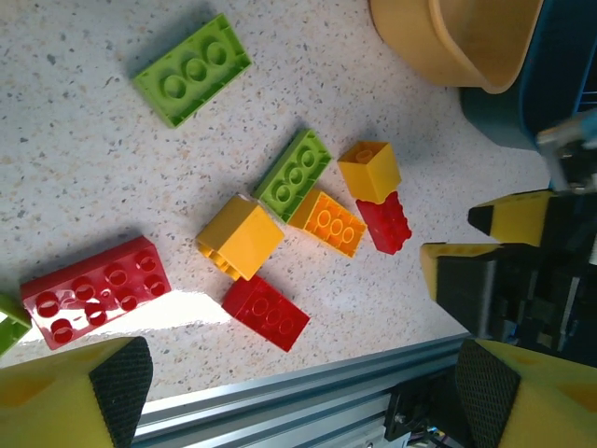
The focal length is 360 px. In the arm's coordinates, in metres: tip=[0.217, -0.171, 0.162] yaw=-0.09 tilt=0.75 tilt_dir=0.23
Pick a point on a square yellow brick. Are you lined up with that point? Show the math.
Square yellow brick: at (241, 237)
Going straight down, the gripper lands at: (128, 232)
Error right in the image: about 0.054 m
Error up in the image: about -0.006 m
Image right, in the arm's axes = (cos(yaw), sin(yaw)) = (cos(-0.09), sin(-0.09)) = (0.996, -0.090)
Image up, in the arm's axes = (-sin(yaw), cos(yaw)) = (0.090, 0.996)
Move = error right * image right + error up * image up = 0.054 * (0.996, -0.090) + (-0.006) * (0.090, 0.996) = (0.053, -0.011) m
Goal = tip + move = (0.217, -0.171) + (0.053, -0.011) = (0.270, -0.182) m
Length of the move = sqrt(0.053^2 + (-0.011)^2) = 0.054 m
Lined up (within 0.02 m)? 0.054 >= 0.02, so no
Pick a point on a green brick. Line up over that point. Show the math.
Green brick: at (179, 83)
Going straight down, the gripper lands at: (128, 232)
Error right in the image: about 0.032 m
Error up in the image: about 0.081 m
Image right, in the arm's axes = (cos(yaw), sin(yaw)) = (cos(-0.09), sin(-0.09)) = (0.996, -0.090)
Image up, in the arm's axes = (-sin(yaw), cos(yaw)) = (0.090, 0.996)
Move = error right * image right + error up * image up = 0.032 * (0.996, -0.090) + 0.081 * (0.090, 0.996) = (0.039, 0.078) m
Goal = tip + move = (0.217, -0.171) + (0.039, 0.078) = (0.256, -0.093) m
Length of the move = sqrt(0.039^2 + 0.078^2) = 0.087 m
Already lined up (within 0.02 m)? 0.087 >= 0.02, so no
